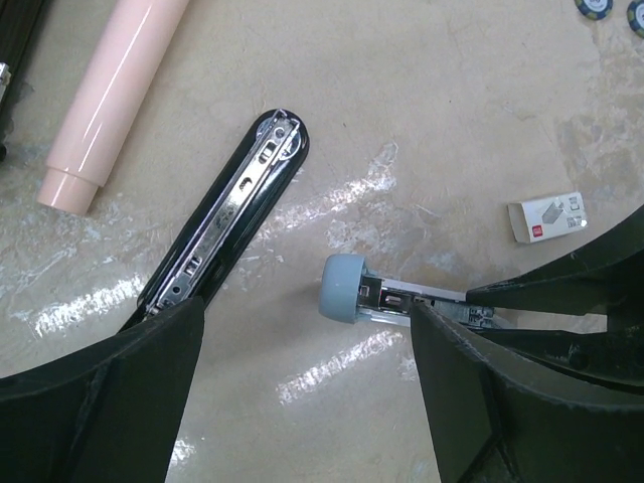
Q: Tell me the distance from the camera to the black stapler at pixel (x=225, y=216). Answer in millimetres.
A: around 226 mm
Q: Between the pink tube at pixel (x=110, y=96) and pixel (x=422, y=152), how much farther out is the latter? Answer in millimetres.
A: around 76 mm
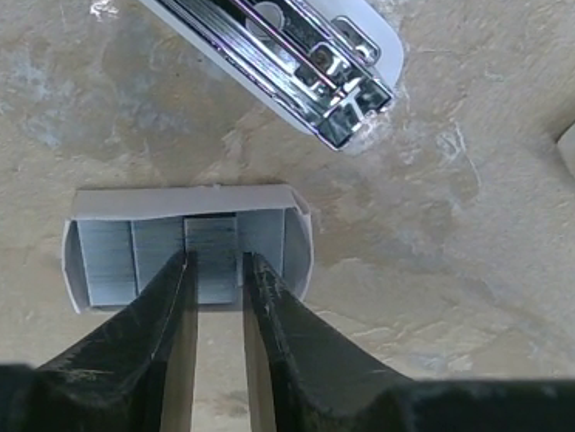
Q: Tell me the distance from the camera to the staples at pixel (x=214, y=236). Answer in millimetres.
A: around 148 mm
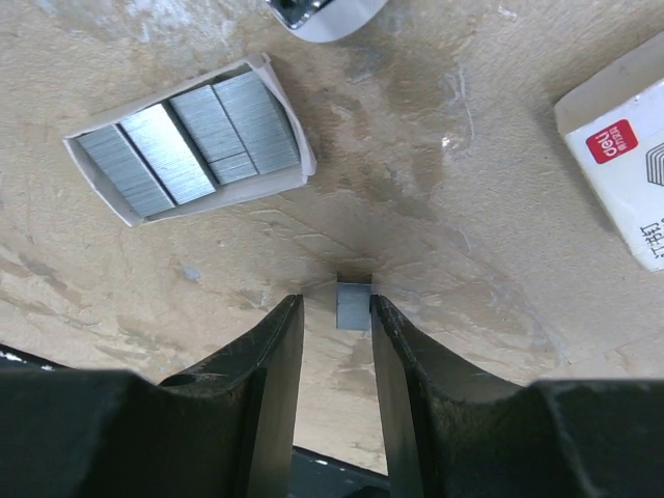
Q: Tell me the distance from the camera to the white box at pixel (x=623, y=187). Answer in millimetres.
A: around 96 mm
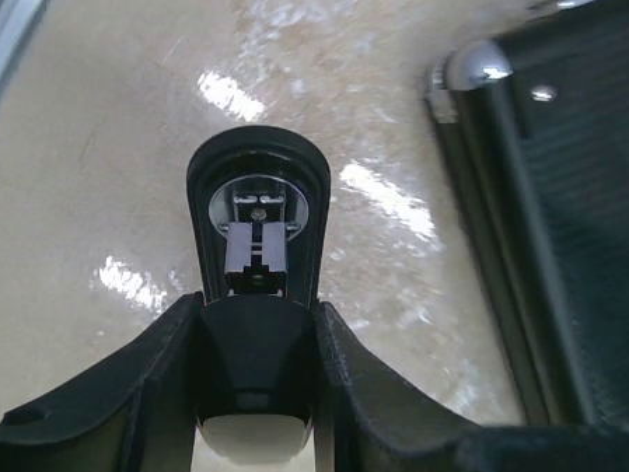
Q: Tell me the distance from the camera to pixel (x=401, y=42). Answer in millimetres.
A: around 252 mm
